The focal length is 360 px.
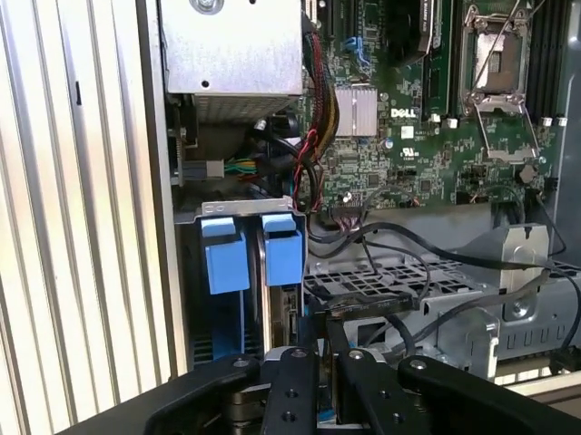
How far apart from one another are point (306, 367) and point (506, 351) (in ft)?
0.984

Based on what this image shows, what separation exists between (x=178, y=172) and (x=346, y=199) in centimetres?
18.2

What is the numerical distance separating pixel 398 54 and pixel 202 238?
0.223 metres

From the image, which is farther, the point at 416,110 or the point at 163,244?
the point at 416,110

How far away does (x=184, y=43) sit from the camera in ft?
0.505

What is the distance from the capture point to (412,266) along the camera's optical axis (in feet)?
1.193

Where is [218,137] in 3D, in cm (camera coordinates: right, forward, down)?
(-6.1, 30.6, -7.2)

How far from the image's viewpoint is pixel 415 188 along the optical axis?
359 millimetres

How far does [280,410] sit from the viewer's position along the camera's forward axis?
0.076 meters

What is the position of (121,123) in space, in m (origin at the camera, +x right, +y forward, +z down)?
(-0.146, 0.309, -0.085)

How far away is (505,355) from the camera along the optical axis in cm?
31.7

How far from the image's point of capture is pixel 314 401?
8.0 cm

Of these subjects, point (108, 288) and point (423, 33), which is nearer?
point (423, 33)

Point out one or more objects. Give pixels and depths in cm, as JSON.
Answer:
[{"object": "disk", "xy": [281, 258], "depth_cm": 19.1}]

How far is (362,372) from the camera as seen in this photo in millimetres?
92

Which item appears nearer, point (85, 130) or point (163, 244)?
point (163, 244)

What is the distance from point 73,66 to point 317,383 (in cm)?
32.1

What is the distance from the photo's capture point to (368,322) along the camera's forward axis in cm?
27.9
